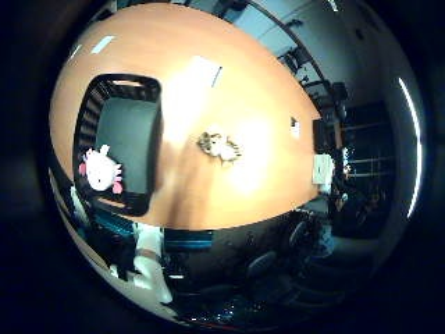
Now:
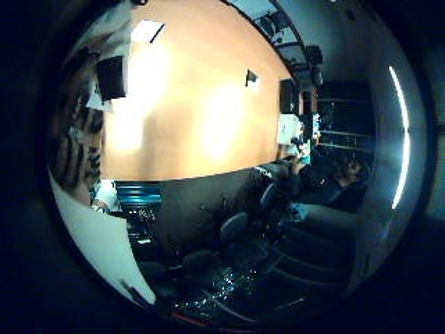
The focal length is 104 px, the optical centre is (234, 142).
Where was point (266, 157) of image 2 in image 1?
[303, 199]
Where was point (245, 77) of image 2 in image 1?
[289, 123]
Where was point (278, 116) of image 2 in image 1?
[314, 157]
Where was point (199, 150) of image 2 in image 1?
[255, 199]
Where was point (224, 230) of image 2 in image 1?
[252, 267]
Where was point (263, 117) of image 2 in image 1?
[303, 160]
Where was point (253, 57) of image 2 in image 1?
[292, 102]
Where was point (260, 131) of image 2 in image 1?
[300, 174]
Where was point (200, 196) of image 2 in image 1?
[228, 234]
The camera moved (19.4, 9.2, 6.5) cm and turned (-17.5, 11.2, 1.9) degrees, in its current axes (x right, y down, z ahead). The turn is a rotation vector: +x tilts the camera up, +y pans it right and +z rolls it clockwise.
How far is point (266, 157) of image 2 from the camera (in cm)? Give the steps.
Match in image 1: (303, 199)
Lens distortion: too large to triangulate
Depth by eye ≈ 101.0 cm
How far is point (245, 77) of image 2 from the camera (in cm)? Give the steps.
Match in image 1: (289, 123)
Lens distortion: too large to triangulate
Depth by eye ≈ 67.8 cm
